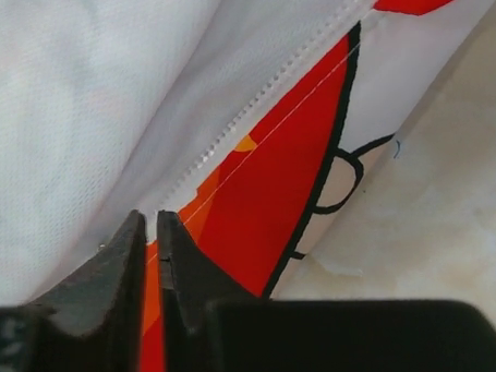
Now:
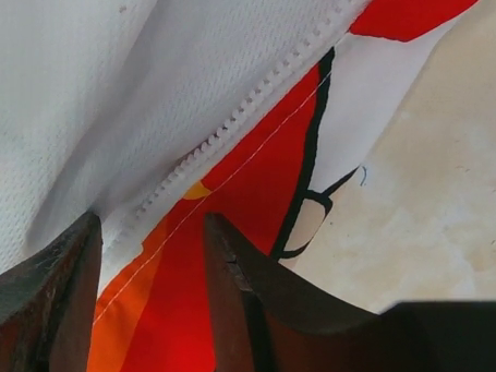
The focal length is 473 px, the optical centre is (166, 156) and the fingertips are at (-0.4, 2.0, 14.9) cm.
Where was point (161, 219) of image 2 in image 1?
[215, 169]
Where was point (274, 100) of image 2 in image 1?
[310, 64]
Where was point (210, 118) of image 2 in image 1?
[258, 74]
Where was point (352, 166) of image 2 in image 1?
[382, 133]
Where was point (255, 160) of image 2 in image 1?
[294, 116]
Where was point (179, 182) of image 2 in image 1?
[231, 135]
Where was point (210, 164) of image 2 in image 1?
[257, 118]
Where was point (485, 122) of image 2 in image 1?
out of view
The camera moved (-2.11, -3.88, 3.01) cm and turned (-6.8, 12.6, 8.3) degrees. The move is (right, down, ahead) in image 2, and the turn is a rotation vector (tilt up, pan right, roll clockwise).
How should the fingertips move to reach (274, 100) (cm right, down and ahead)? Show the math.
In image 1: (310, 64)
Lens distortion: small
With the camera's turn undone = (310, 64) rotated by (6.8, -12.6, -8.3) degrees = (186, -4)
Disparity in y = -4 − 100 = -104 px
Pixels from centre = -4 − 156 = -160 px
Depth = (focal length × move down − pixels from centre × move ahead) ÷ disparity = (473 × (-3.88) − (-160) × 3.01) ÷ (-104) = (-1835.24 − (-481.6)) ÷ (-104) = -1353.64 ÷ (-104) = 13.0 cm
Right of the camera = (x − centre x) × depth ÷ focal length = (274 − 166) × 13.0 ÷ 473 = 3.0 cm
Down from the camera = (y − centre y) × depth ÷ focal length = (100 − 156) × 13.0 ÷ 473 = -1.5 cm
From the fingertips = (right, down, depth) − fingertips = (3.0, -1.5, 13.0) − (-0.4, 2.0, 14.9) = (3.4, -3.5, -1.9) cm
Would closing now pinch that exact spot? no
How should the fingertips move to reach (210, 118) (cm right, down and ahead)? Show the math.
In image 1: (258, 74)
Lens distortion: small
With the camera's turn undone = (258, 74) rotated by (6.8, -12.6, -8.3) degrees = (137, 11)
Disparity in y = 11 − 118 = -107 px
Pixels from centre = 11 − 156 = -145 px
Depth = (focal length × move down − pixels from centre × move ahead) ÷ disparity = (473 × (-3.88) − (-145) × 3.01) ÷ (-107) = (-1835.24 − (-436.45)) ÷ (-107) = -1398.79 ÷ (-107) = 13.1 cm
Right of the camera = (x − centre x) × depth ÷ focal length = (210 − 166) × 13.1 ÷ 473 = 1.2 cm
Down from the camera = (y − centre y) × depth ÷ focal length = (118 − 156) × 13.1 ÷ 473 = -1.1 cm
From the fingertips = (right, down, depth) − fingertips = (1.2, -1.1, 13.1) − (-0.4, 2.0, 14.9) = (1.6, -3.1, -1.8) cm
Would closing now pinch that exact spot? no
